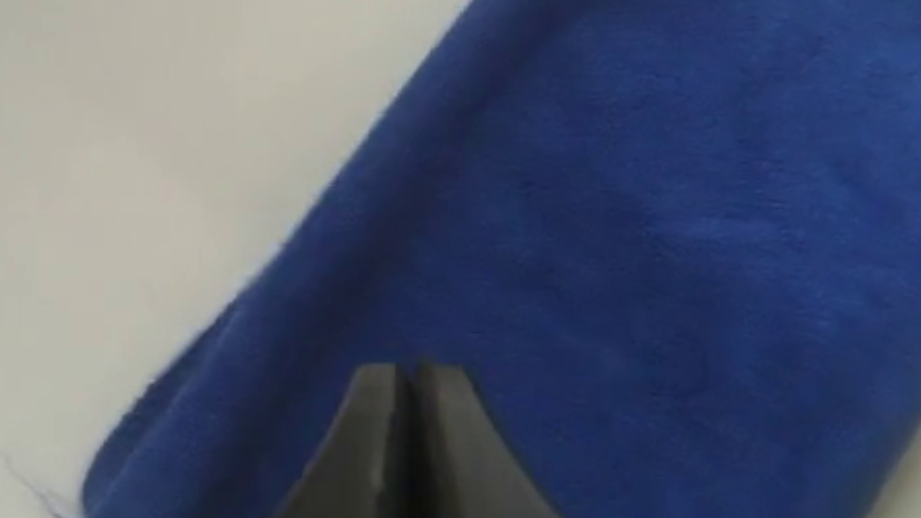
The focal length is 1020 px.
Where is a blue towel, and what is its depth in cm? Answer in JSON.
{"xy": [717, 181], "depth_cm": 29.2}
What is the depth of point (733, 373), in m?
0.27
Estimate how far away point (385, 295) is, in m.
0.29
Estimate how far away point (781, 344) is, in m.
0.27
